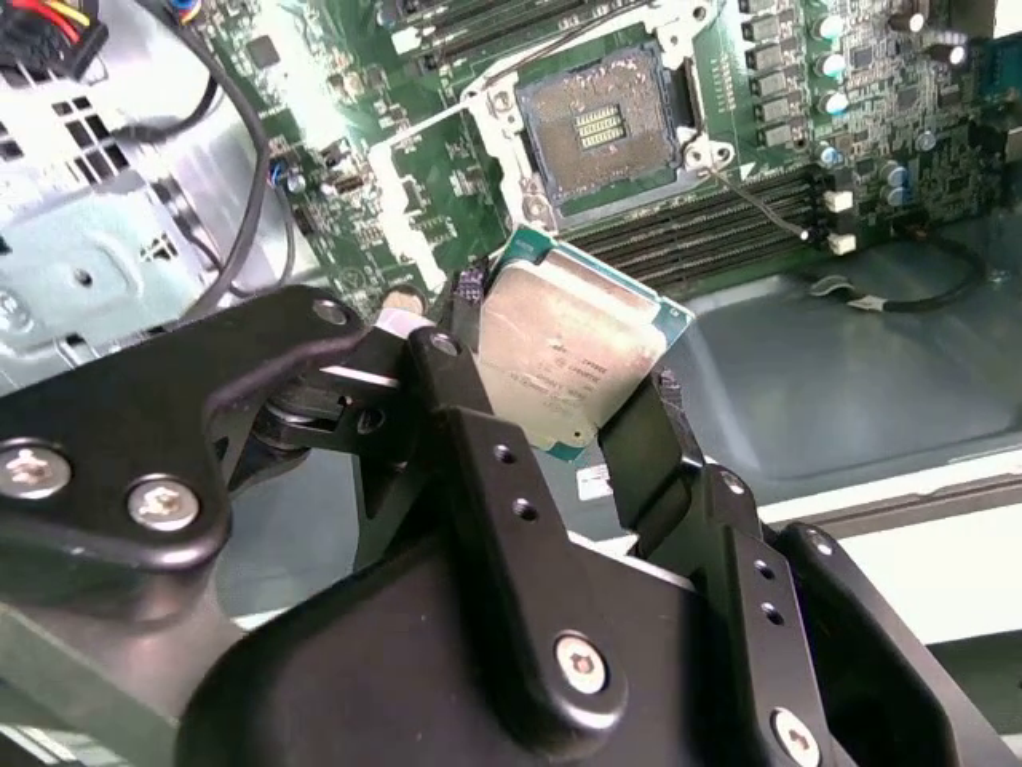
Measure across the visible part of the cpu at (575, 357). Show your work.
Actual span ≈ 4.2 cm
Edge pixels: (481, 305), (633, 390)
Span in the image = √((633 - 481)² + (390 - 305)²) = 174 px
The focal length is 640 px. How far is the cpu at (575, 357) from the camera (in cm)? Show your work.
Distance from the camera = focal length × actual span / span in the image = 640 × 4.2 / 174 = 15.4 cm
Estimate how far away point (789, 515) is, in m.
0.181
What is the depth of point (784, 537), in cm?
11.7
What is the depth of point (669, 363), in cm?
27.3
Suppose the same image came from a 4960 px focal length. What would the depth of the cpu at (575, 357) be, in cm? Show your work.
Distance from the camera = focal length × actual span / span in the image = 4960 × 4.2 / 174 = 119.7 cm
